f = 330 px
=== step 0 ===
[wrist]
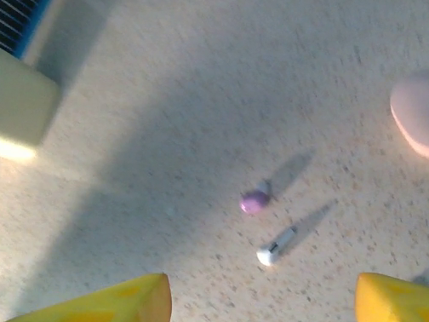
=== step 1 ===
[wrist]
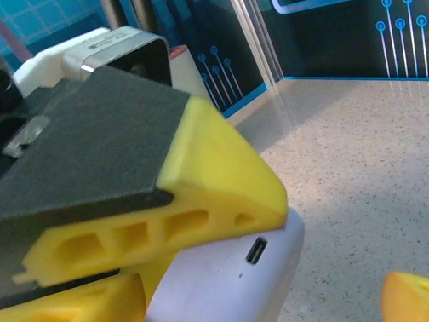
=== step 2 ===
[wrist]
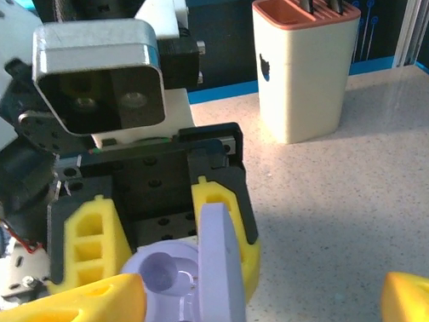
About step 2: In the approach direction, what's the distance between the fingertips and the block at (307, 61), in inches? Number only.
16.7
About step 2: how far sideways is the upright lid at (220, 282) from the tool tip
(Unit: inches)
left: 0.5
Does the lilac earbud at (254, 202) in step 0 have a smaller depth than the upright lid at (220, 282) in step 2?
no
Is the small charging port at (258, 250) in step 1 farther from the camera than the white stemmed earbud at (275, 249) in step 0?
no
